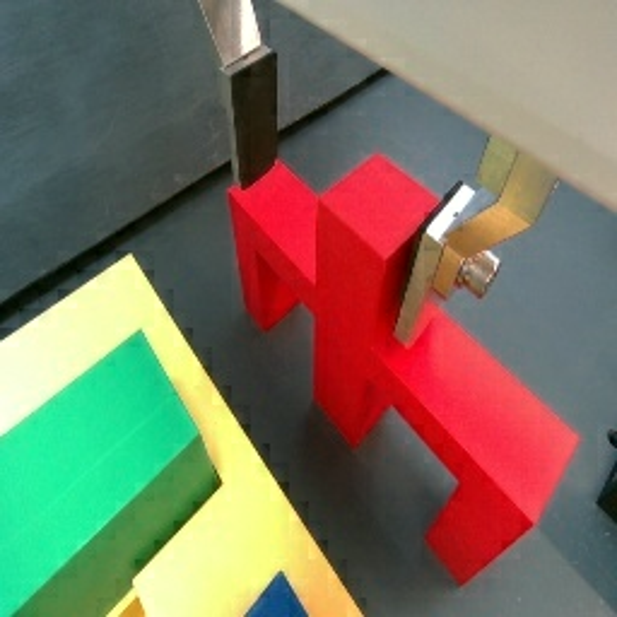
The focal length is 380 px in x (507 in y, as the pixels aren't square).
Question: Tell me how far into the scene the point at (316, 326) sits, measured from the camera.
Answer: 0.165 m

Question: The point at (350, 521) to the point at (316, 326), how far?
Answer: 0.069 m

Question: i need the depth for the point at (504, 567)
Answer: 0.162 m

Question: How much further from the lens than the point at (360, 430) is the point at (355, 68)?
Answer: 0.171 m

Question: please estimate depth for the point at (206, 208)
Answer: 0.279 m

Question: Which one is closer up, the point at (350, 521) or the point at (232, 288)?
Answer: The point at (350, 521)

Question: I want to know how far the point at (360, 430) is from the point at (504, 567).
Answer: 0.075 m

